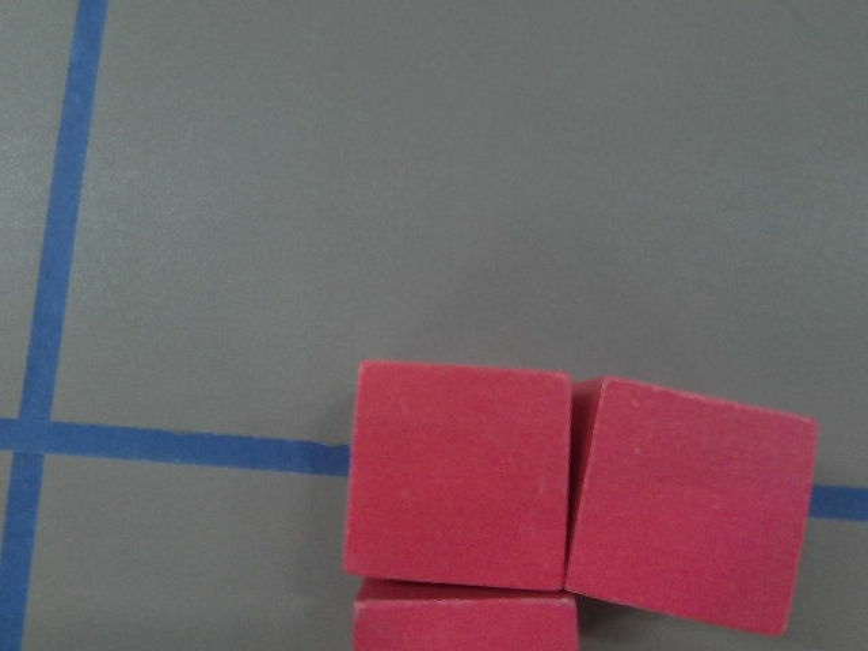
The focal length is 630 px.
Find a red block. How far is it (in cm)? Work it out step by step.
Position in the image: (695, 494)
Edge pixels: (578, 483), (804, 528)
Size in pixels = sqrt((804 - 578)**2 + (528 - 483)**2) = 230 px
Real size ~ 5.3 cm
Depth = focal length * real size / size in pixels = 630 * 5.3 / 230 = 14.5 cm
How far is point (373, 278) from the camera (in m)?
0.200
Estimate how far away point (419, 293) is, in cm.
19.9
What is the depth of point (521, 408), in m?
0.147
